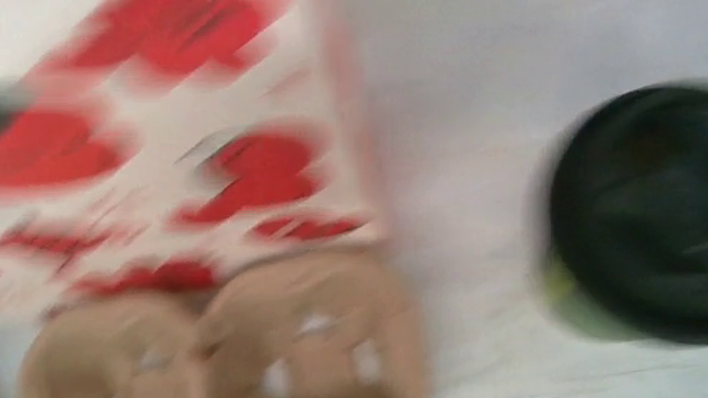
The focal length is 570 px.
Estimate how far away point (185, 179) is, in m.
0.185
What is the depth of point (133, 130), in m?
0.154
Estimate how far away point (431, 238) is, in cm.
30.8
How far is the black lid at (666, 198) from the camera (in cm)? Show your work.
Actual size ≈ 7.9 cm
Edges: (666, 85), (666, 338)
Apparent size = 338 - 85 = 253 px
Depth = focal length * actual size / apparent size = 570 * 7.9 / 253 = 17.8 cm
